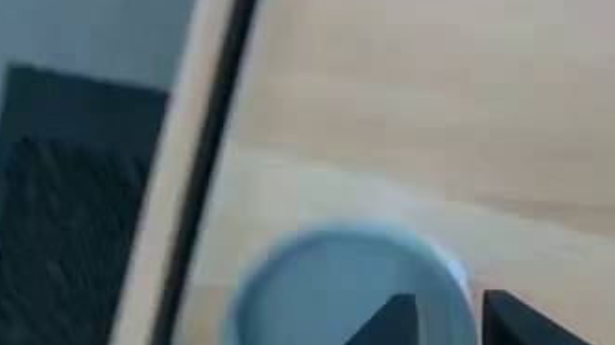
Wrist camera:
### Between the surface at x=248, y=336 and the surface at x=494, y=257, which is nearer the lens?
The surface at x=248, y=336 is closest.

### what is distance of the surface at x=551, y=137 to the camera
That's 208 mm.

### How far would I have to move to get from the surface at x=233, y=246 to the surface at x=551, y=137 in a straight line?
Around 125 mm.

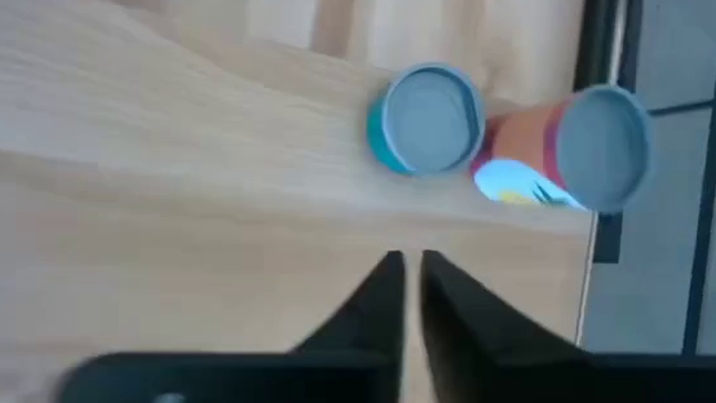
### Between the surface at x=25, y=58 and the surface at x=551, y=310, which is nearer the lens?
The surface at x=25, y=58 is closest.

### what is distance of the surface at x=283, y=1 to the camera
That's 285 mm.

### How far would I have to move to get from the surface at x=146, y=96 to the surface at x=283, y=1 in a straight line?
Around 119 mm.

